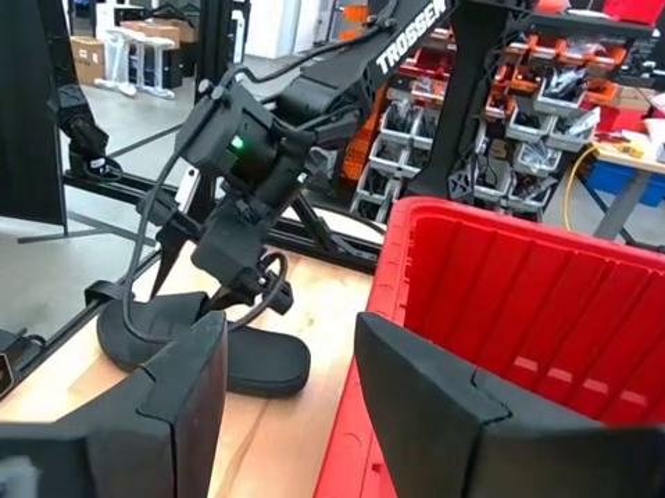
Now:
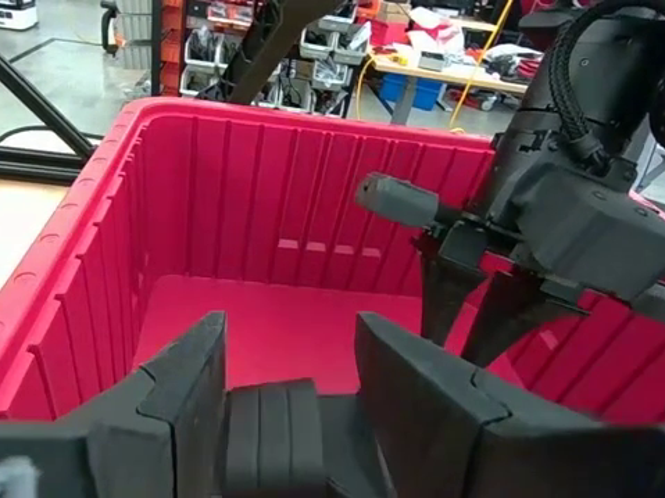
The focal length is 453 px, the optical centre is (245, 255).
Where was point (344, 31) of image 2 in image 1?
[565, 115]
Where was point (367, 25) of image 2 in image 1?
[595, 111]
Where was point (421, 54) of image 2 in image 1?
[663, 147]
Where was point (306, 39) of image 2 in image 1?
[516, 120]
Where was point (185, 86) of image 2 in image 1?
[375, 153]
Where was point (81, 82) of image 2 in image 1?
hidden
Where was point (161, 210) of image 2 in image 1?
hidden
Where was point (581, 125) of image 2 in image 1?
moved
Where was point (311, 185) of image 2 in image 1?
[574, 310]
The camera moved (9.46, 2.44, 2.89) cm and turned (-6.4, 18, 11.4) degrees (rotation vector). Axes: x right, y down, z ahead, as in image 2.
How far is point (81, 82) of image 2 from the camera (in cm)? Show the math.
Same point in image 1: hidden, so can't triangulate
Depth ≈ 358.2 cm
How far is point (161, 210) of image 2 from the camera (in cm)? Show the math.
Same point in image 1: hidden, so can't triangulate
Depth ≈ 46.2 cm
